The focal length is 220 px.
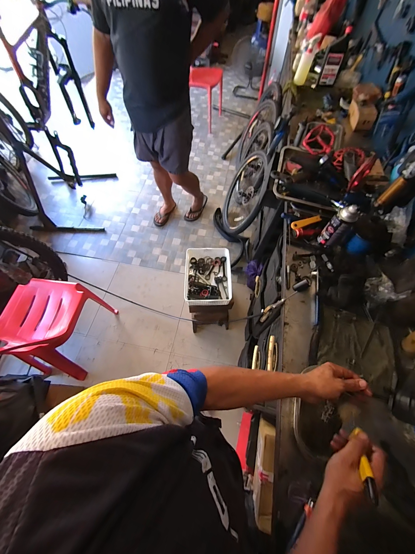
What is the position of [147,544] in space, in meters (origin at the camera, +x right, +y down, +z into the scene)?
(-0.043, 0.190, 0.156)

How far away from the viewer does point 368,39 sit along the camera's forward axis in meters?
1.337

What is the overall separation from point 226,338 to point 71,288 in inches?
39.51

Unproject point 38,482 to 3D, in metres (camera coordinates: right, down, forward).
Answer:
(-0.112, 0.135, 0.144)

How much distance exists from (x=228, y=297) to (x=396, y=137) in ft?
3.132

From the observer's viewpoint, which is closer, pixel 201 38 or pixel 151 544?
pixel 151 544

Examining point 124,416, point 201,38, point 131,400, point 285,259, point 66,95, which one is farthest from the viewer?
point 66,95

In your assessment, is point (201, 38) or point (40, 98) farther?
point (40, 98)

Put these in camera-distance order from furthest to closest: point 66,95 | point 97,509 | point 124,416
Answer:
1. point 66,95
2. point 124,416
3. point 97,509

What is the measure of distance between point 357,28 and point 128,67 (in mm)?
1636

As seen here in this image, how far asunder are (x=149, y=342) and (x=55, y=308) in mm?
594

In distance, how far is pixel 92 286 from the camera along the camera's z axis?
162.6 cm

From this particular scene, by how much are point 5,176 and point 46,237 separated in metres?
0.664

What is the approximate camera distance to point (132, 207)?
2085mm

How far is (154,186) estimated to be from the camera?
2.160m

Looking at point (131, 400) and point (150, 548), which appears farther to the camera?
point (131, 400)

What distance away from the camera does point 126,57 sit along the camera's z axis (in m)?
1.031

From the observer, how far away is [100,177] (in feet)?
7.410

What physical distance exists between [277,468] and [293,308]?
0.415 m

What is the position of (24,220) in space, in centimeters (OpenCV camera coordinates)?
(-174.3, -53.9, 207.7)

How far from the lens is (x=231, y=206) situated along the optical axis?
1968 millimetres

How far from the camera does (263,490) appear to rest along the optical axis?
748 millimetres

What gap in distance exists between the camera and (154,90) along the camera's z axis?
3.736ft
